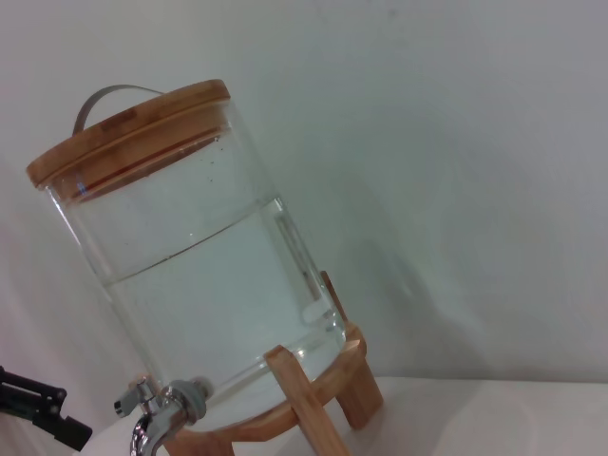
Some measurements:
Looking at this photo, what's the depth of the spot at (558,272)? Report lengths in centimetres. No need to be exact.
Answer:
42 cm
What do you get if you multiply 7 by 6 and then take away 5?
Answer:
37
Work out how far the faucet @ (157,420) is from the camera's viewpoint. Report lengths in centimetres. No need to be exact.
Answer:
39 cm
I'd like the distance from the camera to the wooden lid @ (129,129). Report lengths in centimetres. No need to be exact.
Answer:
36 cm
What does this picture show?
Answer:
It shows a clear glass drink dispenser with a wooden lid and a metal tap, sitting on a wooden stand and looking tilted in the frame.
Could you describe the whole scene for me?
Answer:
A clear container partly filled with a clear liquid rests on a wooden stand, with a wooden lid on top and a shiny metal tap near the bottom. The view is tilted, and behind it are a plain pale wall and a white surface. Part of a black object pokes in at the lower left edge.
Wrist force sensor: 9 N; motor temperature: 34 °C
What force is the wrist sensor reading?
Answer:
9 N
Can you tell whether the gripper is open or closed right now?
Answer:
Not clear from this view
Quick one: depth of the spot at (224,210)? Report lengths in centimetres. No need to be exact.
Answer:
39 cm
